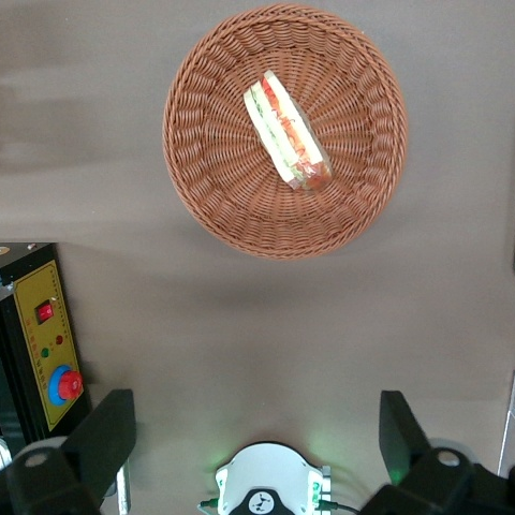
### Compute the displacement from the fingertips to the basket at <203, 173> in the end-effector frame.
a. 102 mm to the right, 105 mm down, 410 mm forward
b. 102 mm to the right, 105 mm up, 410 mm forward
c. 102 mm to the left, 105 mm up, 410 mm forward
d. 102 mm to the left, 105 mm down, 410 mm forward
c

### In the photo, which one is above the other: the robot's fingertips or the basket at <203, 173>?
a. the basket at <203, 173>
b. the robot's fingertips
a

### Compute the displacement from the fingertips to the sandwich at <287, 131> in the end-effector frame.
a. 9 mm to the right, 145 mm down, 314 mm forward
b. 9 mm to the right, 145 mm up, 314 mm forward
b

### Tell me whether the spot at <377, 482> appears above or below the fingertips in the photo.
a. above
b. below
b

